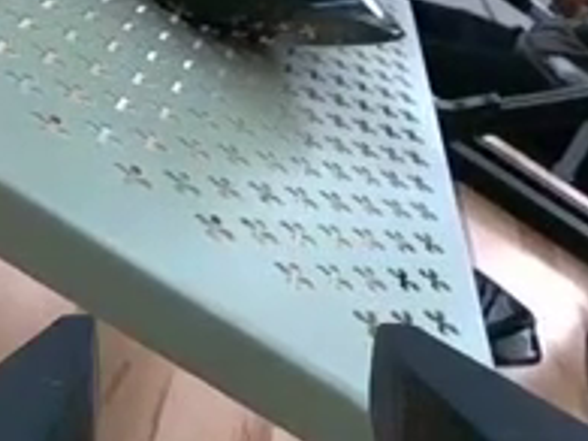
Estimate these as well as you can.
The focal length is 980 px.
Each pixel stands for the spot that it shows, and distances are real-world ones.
the spot at (4, 303) to the spot at (110, 146) dist	19.7 cm
shallower of the spot at (52, 49) and the spot at (4, 303)	the spot at (52, 49)
measured depth of the spot at (297, 209)	19.5 cm
the spot at (52, 49) distance from the spot at (297, 209)	5.7 cm
the spot at (562, 119) z-depth	88.0 cm
